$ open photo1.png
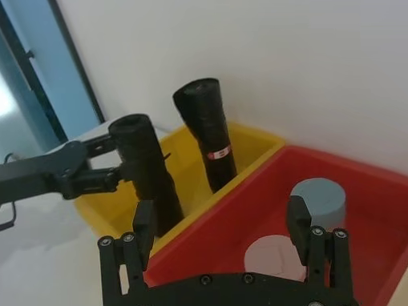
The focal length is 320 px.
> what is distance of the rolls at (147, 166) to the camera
About 348 mm.
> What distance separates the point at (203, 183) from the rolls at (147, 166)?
About 169 mm.
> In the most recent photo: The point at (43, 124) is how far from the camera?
About 1536 mm.
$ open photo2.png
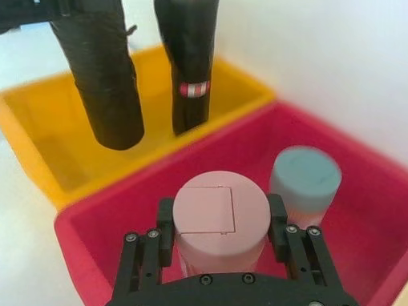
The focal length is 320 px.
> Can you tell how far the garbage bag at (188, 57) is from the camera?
About 294 mm.
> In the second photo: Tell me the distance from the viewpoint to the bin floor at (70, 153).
About 357 mm.
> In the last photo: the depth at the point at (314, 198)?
About 223 mm.
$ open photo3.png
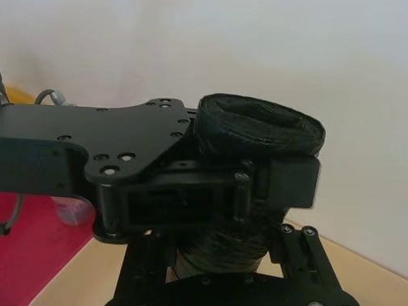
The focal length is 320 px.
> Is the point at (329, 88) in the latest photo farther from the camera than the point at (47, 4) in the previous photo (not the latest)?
Yep.
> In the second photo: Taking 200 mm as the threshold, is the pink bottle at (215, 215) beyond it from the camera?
Nope.
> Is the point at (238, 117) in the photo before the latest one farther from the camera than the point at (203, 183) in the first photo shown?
Nope.
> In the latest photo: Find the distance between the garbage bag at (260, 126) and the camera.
About 125 mm.
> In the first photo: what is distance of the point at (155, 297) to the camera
About 108 mm.
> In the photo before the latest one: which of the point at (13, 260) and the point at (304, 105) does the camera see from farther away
The point at (304, 105).
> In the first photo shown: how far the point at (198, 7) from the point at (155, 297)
About 406 mm.
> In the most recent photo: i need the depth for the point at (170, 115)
About 144 mm.
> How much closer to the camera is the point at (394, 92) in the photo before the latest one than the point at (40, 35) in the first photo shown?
762 mm.
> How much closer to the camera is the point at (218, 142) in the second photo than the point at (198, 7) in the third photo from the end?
140 mm.
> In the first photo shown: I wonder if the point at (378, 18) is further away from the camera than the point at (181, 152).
Nope.
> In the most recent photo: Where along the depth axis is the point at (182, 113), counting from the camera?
About 149 mm.
